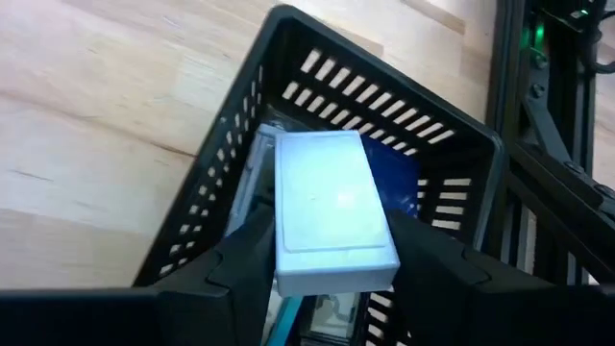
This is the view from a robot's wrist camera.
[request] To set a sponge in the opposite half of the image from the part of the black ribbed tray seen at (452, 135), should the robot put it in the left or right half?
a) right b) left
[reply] b) left
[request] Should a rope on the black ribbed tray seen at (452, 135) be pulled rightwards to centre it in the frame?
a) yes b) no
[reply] b) no
